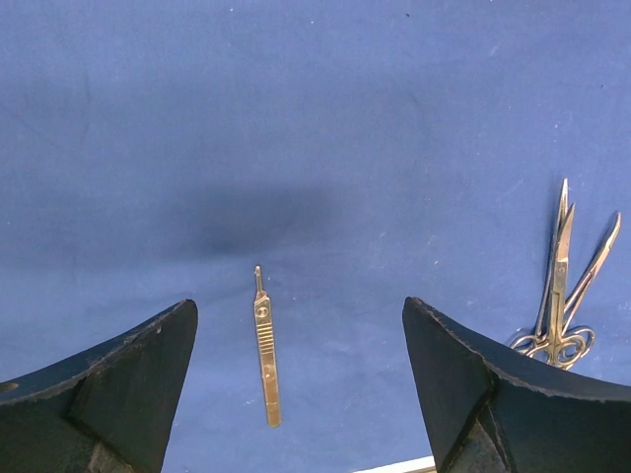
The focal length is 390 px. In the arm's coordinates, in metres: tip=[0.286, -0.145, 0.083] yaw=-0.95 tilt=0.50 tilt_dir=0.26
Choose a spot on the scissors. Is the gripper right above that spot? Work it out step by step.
Scissors: pixel (555, 344)
Spot straight below the gripper: (282, 242)
Error right in the image ≈ 0.195 m
Error up in the image ≈ -0.094 m
Image right, in the arm's axes = (cos(yaw), sin(yaw)) = (cos(-0.95), sin(-0.95)) = (0.582, -0.813)
Image up, in the arm's axes = (-sin(yaw), cos(yaw)) = (0.813, 0.582)
Move = error right * image right + error up * image up = 0.195 * (0.582, -0.813) + (-0.094) * (0.813, 0.582) = (0.037, -0.213) m
Goal = tip + move = (0.286, -0.145) + (0.037, -0.213) = (0.323, -0.358) m
Distance to move = sqrt(0.037^2 + (-0.213)^2) = 0.216 m
Lined up (within 0.02 m)? 0.216 >= 0.02, so no
